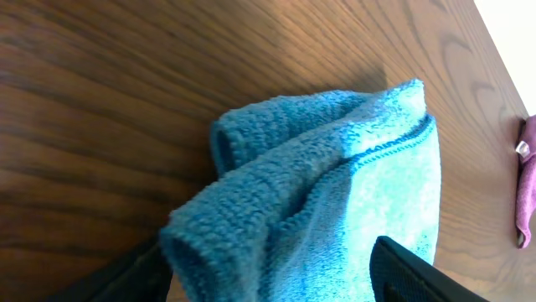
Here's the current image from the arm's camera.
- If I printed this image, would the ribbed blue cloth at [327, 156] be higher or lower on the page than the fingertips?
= higher
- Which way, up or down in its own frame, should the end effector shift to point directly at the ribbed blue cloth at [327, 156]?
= up
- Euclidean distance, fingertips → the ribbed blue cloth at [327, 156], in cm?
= 3.8
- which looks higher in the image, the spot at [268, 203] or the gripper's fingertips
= the spot at [268, 203]
